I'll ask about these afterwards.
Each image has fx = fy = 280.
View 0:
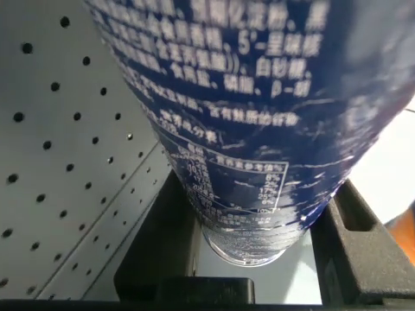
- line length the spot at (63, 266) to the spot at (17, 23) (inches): 6.5
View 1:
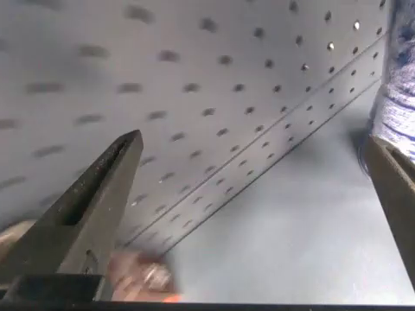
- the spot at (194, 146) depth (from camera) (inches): 7.6
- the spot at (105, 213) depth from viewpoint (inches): 3.7
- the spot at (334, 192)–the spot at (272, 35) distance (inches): 5.8
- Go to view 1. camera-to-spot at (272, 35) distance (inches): 6.3
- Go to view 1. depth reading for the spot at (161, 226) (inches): 9.4
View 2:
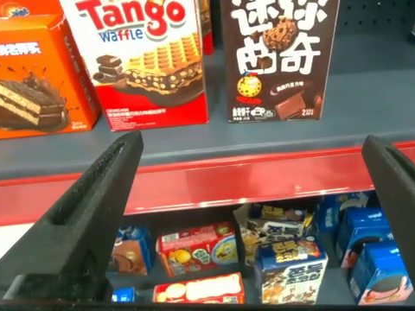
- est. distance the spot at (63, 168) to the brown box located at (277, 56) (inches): 7.8
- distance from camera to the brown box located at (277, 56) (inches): 8.9
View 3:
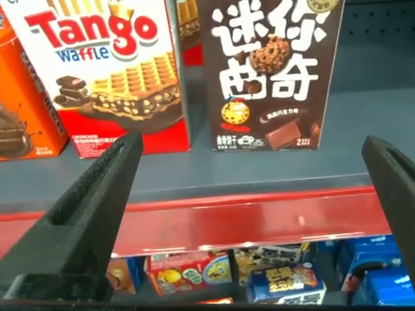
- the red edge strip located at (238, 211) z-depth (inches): 7.6
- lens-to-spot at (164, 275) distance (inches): 20.1
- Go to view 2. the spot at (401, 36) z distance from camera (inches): 16.8
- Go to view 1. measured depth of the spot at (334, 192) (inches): 9.4
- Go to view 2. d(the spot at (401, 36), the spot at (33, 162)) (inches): 20.7
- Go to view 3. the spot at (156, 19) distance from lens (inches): 6.6
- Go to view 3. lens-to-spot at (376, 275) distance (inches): 16.1
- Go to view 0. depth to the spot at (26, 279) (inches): 7.4
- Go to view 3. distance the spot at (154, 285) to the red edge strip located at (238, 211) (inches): 15.9
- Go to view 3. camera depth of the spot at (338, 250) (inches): 21.4
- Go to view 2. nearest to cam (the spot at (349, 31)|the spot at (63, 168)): spot at (63, 168)
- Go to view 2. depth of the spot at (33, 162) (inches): 9.8
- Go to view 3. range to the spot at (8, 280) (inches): 2.6
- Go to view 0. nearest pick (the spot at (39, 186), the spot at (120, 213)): spot at (39, 186)
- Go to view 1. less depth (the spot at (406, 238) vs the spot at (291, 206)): spot at (406, 238)
